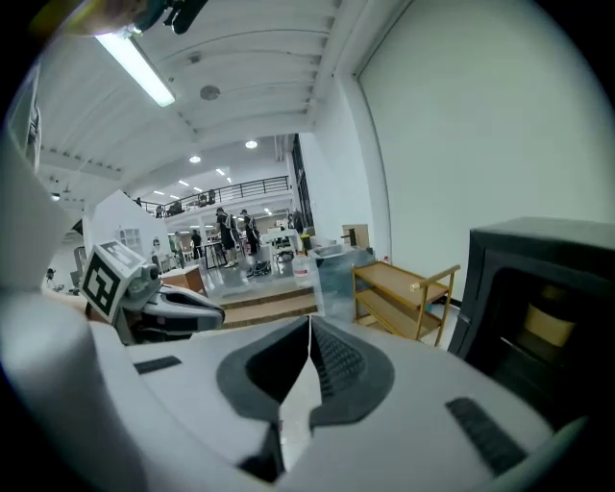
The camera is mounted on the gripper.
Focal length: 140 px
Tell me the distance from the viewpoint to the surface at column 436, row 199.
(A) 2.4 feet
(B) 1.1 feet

(A) 2.4 feet

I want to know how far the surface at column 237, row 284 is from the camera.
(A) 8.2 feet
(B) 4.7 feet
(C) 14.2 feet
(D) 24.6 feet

(A) 8.2 feet

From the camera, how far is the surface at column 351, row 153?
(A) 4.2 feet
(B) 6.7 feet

(A) 4.2 feet

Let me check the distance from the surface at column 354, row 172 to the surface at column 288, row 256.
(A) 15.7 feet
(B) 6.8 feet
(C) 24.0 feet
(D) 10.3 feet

(D) 10.3 feet

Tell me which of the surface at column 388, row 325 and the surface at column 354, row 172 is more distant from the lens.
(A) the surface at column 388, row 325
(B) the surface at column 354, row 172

(B) the surface at column 354, row 172

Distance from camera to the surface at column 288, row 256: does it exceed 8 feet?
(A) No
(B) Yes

(B) Yes

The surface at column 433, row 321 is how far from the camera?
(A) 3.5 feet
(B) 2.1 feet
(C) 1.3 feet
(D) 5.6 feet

(B) 2.1 feet

